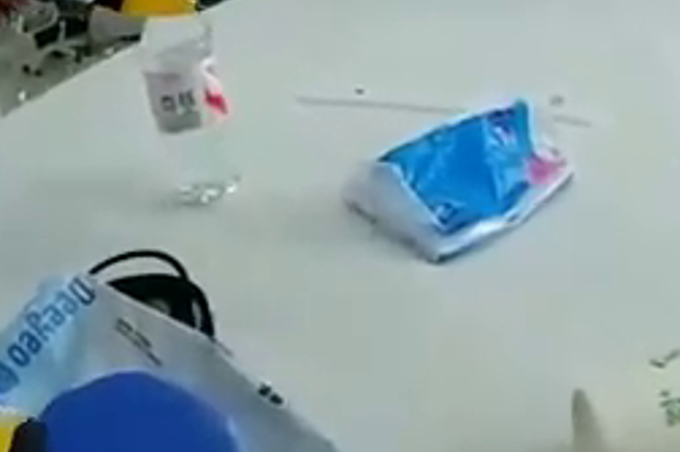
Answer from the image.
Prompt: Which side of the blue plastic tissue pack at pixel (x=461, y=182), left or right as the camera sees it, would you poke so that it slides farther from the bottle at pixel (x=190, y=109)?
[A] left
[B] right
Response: [A] left

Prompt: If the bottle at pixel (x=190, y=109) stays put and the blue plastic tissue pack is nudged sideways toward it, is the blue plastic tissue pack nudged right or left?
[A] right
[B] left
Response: [B] left

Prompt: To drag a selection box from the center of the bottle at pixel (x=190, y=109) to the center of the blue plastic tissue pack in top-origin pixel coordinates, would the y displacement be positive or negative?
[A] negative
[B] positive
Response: [B] positive

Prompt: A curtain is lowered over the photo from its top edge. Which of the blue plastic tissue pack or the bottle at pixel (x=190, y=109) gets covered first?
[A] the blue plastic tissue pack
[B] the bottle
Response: [B] the bottle

